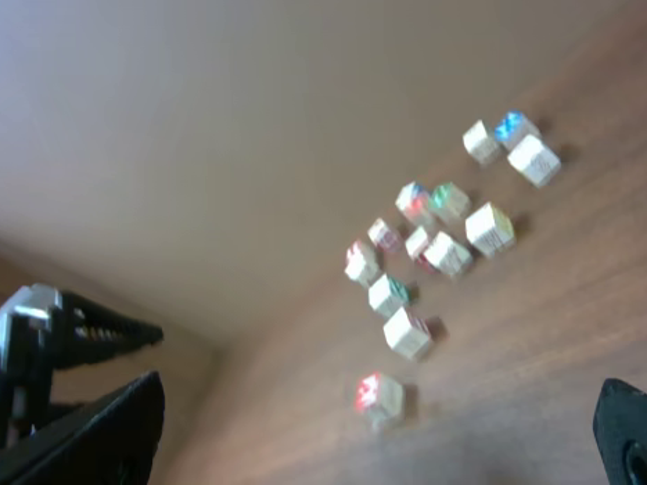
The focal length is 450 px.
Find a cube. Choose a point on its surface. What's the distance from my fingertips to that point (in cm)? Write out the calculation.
Where the fingertips would meet: pixel (378, 399), depth ≈ 9.5 cm
Cube: pixel (489, 227), depth ≈ 39.2 cm
Forward = object depth - fingertip depth = 39.2 - 9.5 = 29.7 cm
Right of the fingertips ≈ 9.6 cm
Down from the fingertips ≈ -4.1 cm
Distance = √(forward² + right² + down²) = √(29.7² + 9.6² + (-4.1)²) = 31.5 cm
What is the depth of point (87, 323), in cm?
33.8
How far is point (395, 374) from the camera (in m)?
0.433
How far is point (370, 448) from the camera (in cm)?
40.1
